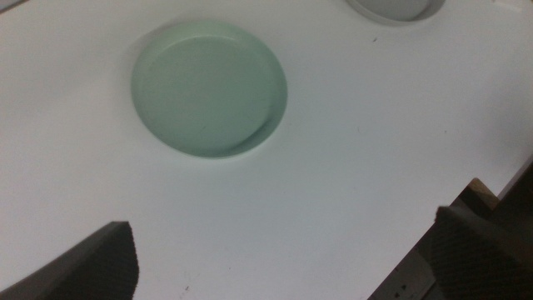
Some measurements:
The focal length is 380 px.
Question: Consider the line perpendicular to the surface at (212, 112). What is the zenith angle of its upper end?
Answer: 1°

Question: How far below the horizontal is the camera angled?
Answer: 68°

